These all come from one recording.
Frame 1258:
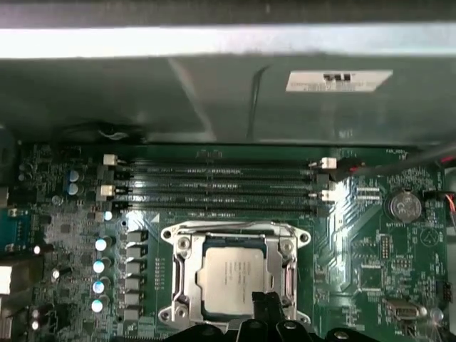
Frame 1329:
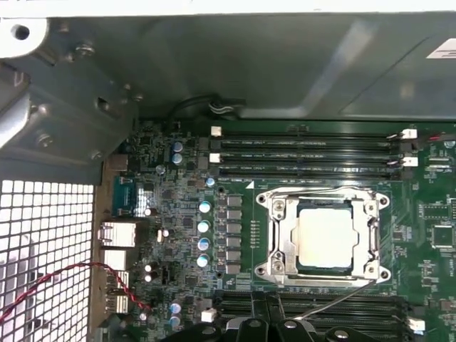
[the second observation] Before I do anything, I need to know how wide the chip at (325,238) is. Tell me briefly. From the image, the width of the chip at (325,238) is estimated at 48 mm.
